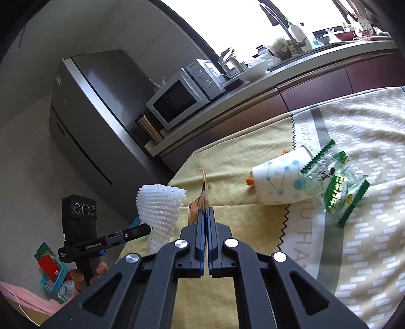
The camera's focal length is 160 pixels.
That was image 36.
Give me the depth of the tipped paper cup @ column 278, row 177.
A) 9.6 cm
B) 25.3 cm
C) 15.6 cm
C
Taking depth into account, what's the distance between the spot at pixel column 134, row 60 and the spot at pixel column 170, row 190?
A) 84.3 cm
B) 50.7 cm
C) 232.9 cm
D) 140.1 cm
D
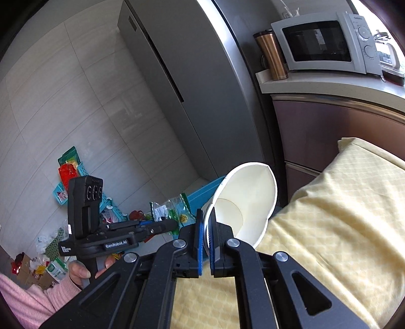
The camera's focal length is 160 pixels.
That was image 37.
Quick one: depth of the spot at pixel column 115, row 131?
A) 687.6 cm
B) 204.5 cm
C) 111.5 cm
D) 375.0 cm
C
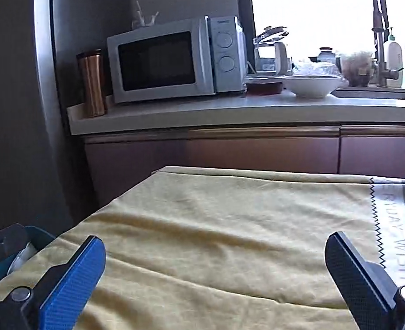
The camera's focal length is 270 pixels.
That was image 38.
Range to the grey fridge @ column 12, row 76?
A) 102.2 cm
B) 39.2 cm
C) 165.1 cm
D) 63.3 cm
D
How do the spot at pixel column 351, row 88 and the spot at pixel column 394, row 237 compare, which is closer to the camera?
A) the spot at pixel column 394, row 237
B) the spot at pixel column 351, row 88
A
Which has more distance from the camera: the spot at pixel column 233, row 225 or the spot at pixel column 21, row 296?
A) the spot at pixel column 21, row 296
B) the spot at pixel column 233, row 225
B
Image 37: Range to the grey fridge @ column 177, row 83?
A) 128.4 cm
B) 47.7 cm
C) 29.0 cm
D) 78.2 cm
D
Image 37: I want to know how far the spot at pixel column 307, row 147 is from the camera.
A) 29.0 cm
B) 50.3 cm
B
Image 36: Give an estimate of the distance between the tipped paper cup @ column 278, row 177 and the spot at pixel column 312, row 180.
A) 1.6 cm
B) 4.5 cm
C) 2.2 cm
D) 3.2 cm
B
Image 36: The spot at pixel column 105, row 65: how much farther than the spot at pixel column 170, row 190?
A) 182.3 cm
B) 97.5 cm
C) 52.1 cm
C
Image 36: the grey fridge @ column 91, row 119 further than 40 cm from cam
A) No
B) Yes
B
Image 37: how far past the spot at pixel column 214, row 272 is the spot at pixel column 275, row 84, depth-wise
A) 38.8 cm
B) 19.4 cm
A
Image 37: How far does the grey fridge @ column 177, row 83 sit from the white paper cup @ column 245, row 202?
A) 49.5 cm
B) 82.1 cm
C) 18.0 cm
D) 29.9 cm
B
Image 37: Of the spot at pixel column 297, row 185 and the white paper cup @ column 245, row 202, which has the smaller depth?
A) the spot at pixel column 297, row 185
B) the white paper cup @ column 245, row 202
B
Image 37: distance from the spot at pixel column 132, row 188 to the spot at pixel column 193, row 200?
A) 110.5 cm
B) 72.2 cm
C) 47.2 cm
A
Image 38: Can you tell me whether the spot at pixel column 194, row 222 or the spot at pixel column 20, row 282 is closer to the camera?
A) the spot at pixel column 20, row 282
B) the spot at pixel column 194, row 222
A
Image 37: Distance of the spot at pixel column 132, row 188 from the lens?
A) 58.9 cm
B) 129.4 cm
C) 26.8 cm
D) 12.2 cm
B
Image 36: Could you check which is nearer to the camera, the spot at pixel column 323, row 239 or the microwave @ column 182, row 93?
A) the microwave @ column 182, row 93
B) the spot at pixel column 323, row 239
B
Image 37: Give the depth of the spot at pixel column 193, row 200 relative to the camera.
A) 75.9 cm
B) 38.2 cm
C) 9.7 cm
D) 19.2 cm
B
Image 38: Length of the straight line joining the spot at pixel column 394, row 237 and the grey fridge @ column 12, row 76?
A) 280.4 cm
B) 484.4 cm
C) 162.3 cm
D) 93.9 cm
D
